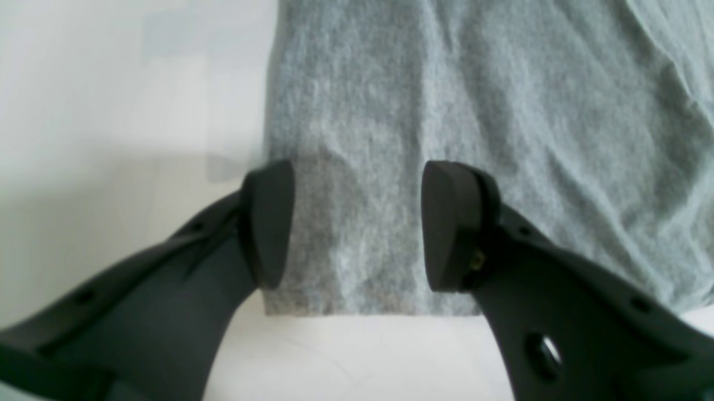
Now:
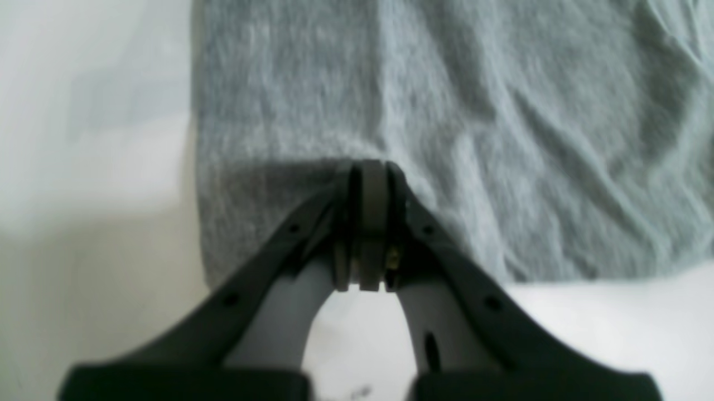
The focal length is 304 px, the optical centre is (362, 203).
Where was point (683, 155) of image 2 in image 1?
[694, 212]
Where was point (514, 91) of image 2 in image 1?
[544, 145]
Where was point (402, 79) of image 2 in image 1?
[438, 133]
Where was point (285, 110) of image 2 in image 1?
[339, 154]
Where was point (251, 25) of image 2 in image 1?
[315, 81]
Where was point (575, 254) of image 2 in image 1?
hidden
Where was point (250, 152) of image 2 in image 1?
[308, 190]
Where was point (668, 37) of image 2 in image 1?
[690, 101]
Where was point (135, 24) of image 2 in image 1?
[222, 76]
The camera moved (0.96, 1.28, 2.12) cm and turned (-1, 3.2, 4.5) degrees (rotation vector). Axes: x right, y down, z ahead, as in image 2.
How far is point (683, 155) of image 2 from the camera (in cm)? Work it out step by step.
Match in image 1: (694, 212)
Lens distortion: too large to triangulate
Depth by eye ≈ 14.7 cm
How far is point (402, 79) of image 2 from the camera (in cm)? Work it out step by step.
Match in image 1: (438, 133)
Lens distortion: small
Without the rotation = (438, 133) rotated by (1, -3.2, -4.5) degrees = (415, 123)
Parallax in y = 123 - 79 = 44 px
Pixels from centre = 123 - 203 = -80 px
Depth = (focal length × move down - pixels from centre × move ahead) / parallax = (304 × 1.28 - (-80) × 2.12) / 44 = (389.12 - (-169.6)) / 44 = 558.72 / 44 = 12.7 cm
